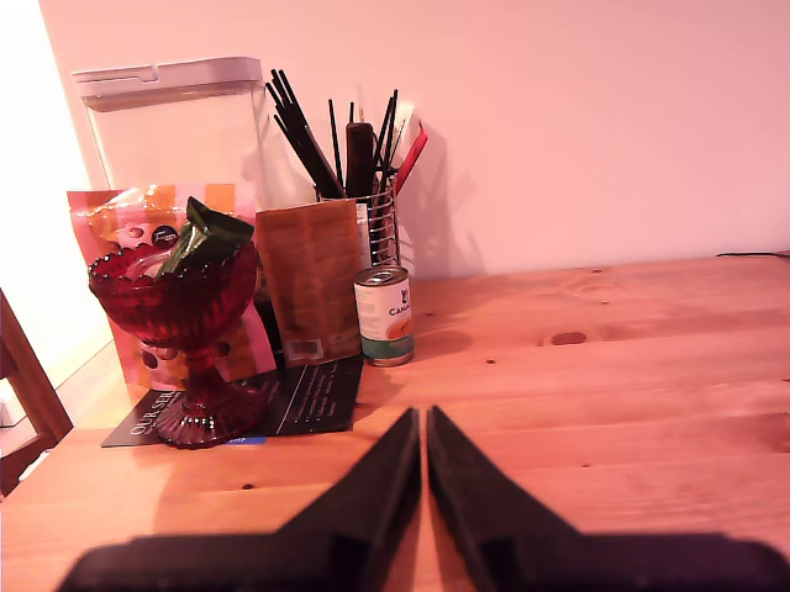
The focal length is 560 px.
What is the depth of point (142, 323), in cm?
42.0
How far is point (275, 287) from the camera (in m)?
0.525
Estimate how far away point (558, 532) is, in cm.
7.6
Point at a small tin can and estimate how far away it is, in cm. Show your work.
Position in the image: (383, 284)
Edge pixels: (379, 265), (389, 365)
Span in pixels = sqrt((389 - 379)^2 + (365 - 265)^2) = 100 px
True span ≈ 9.9 cm
Depth = focal length * true span / span in pixels = 560 * 9.9 / 100 = 55.4 cm
